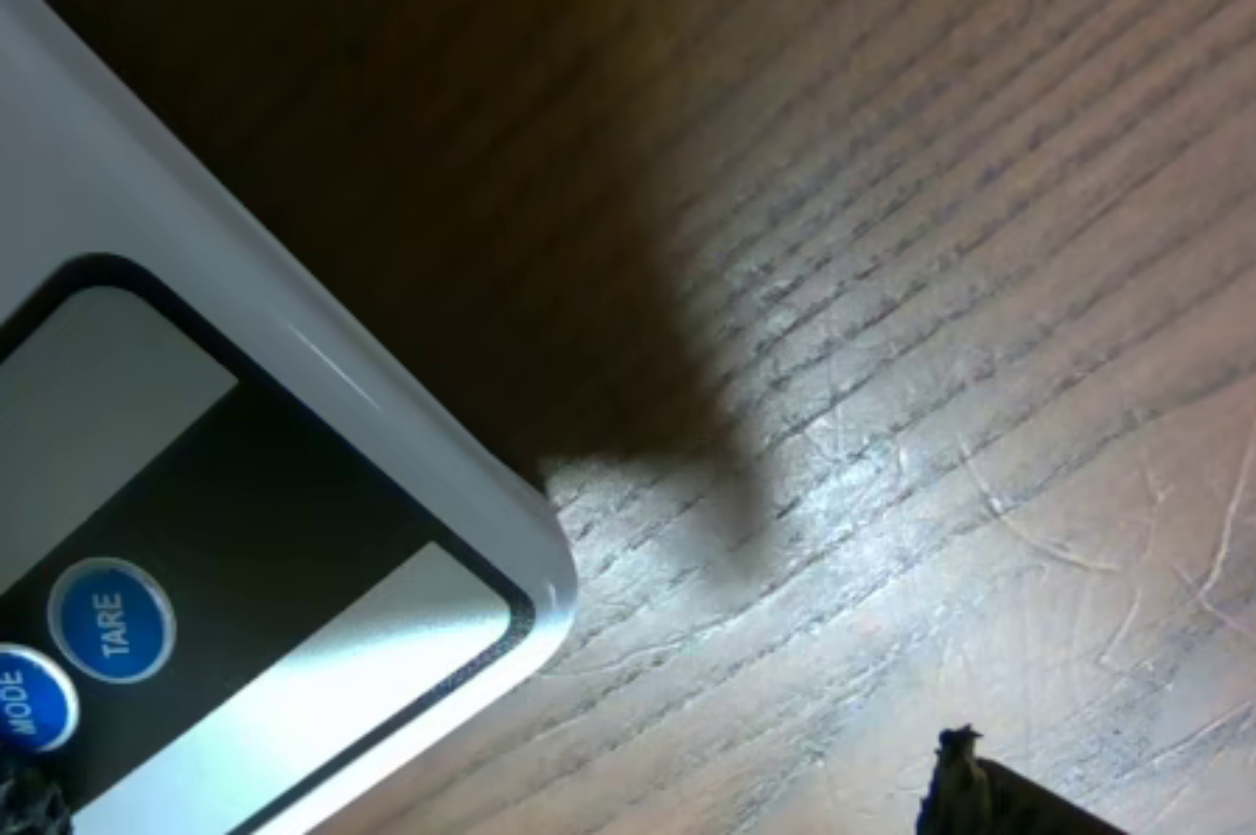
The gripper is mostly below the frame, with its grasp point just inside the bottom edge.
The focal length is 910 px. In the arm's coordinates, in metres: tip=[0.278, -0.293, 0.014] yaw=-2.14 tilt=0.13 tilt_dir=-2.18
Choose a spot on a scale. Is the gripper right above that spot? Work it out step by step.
Scale: pixel (7, 421)
Where the gripper would land: (469, 672)
Gap right in the image ≈ -0.039 m
Gap up in the image ≈ 0.045 m
Image right, in the arm's axes = (cos(yaw), sin(yaw)) = (cos(-2.14), sin(-2.14)) = (-0.539, -0.842)
Image up, in the arm's axes = (-sin(yaw), cos(yaw)) = (0.842, -0.539)
Move = gap right · image right + gap up · image up = -0.039 · (-0.539, -0.842) + 0.045 · (0.842, -0.539) = (0.059, 0.009) m
Target = tip + move = (0.278, -0.293) + (0.059, 0.009) = (0.337, -0.284) m
Length of the move = √(0.059² + 0.009²) = 0.060 m
Lined up (within 0.02 m)? 0.060 ≥ 0.02, so no
